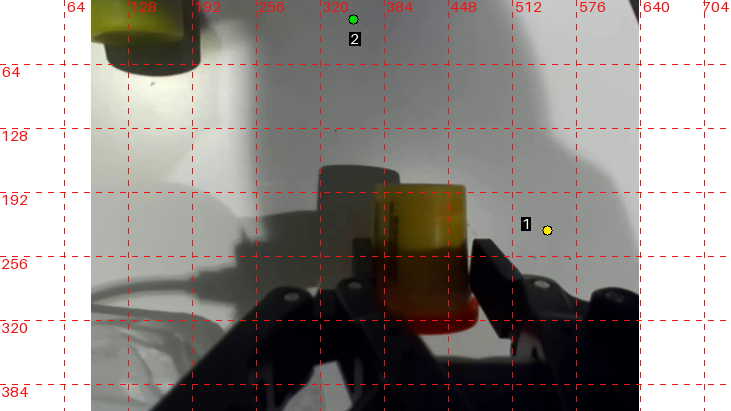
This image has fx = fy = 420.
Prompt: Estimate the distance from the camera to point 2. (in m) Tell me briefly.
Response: 0.202 meters from the camera.

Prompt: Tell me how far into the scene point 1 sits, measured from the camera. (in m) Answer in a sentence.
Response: That's 0.241 meters.

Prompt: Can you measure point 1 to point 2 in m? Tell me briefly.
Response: Approximately 0.155 meters.

